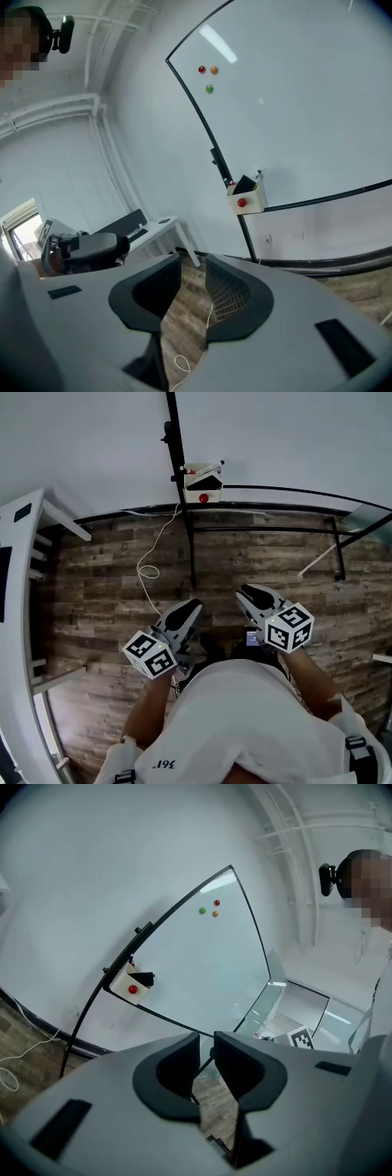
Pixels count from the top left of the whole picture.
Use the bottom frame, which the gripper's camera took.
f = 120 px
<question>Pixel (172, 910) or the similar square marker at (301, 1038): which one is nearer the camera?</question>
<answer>the similar square marker at (301, 1038)</answer>
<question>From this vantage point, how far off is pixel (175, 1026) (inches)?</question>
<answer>46in</answer>
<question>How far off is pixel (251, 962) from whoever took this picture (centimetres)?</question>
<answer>86cm</answer>
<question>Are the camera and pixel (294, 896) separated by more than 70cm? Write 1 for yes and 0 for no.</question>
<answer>1</answer>
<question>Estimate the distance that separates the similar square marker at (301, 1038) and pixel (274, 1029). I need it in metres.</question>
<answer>3.83m</answer>
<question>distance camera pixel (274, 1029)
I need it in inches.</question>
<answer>116in</answer>
